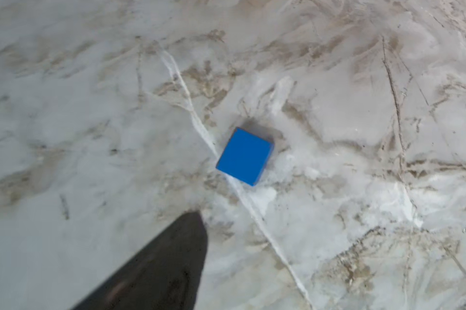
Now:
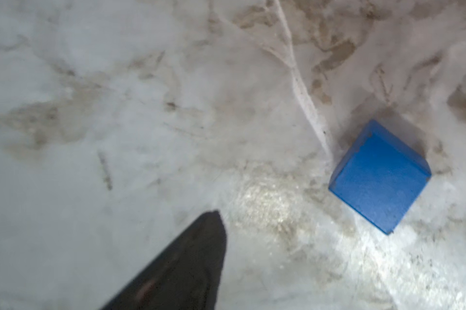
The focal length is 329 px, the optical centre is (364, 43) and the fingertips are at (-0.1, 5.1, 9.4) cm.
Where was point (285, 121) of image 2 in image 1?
[189, 143]
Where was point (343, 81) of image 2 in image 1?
[222, 112]
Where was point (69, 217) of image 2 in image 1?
[33, 249]
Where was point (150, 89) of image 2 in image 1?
[99, 144]
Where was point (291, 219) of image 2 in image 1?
[197, 204]
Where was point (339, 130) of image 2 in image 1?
[222, 140]
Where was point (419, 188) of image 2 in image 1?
[270, 158]
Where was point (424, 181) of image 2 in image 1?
[275, 156]
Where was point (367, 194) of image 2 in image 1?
[238, 164]
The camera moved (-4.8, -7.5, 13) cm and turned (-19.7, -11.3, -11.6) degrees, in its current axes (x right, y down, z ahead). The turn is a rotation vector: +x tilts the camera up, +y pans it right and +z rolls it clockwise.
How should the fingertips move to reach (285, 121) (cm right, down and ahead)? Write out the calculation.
Same point in image 1: (189, 143)
Lens distortion: small
Corrected for the turn = (189, 143) rotated by (19.7, 11.3, 11.6) degrees = (265, -3)
Disparity in y = -3 - 121 = -124 px
Pixels from centre = -3 - 43 = -46 px
Depth = (focal length * move down - pixels from centre * move ahead) / disparity = (329 * (-7.5) - (-46) * 13) / (-124) = (-2467.5 - (-598)) / (-124) = -1869.5 / (-124) = 15.1 cm
Right of the camera ≈ -3.6 cm
Down from the camera ≈ 3.3 cm
From the fingertips = (right, down, depth) - fingertips = (-3.6, 3.3, 15.1) - (-0.1, 5.1, 9.4) = (-3.5, -1.8, 5.7) cm
Between the fingers? no
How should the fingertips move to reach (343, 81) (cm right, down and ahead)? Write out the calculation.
Same point in image 1: (222, 112)
Lens distortion: small
Corrected for the turn = (222, 112) rotated by (19.7, 11.3, 11.6) degrees = (295, -25)
Disparity in y = -25 - 81 = -106 px
Pixels from centre = -25 - 43 = -68 px
Depth = (focal length * move down - pixels from centre * move ahead) / disparity = (329 * (-7.5) - (-68) * 13) / (-106) = (-2467.5 - (-884)) / (-106) = -1583.5 / (-106) = 14.9 cm
Right of the camera = (x - centre x) * depth / focal length = (343 - 364) * 14.9 / 329 = -1.0 cm
Down from the camera = (y - centre y) * depth / focal length = (81 - 43) * 14.9 / 329 = 1.7 cm
From the fingertips = (right, down, depth) - fingertips = (-1.0, 1.7, 14.9) - (-0.1, 5.1, 9.4) = (-0.9, -3.4, 5.5) cm
Between the fingers? no
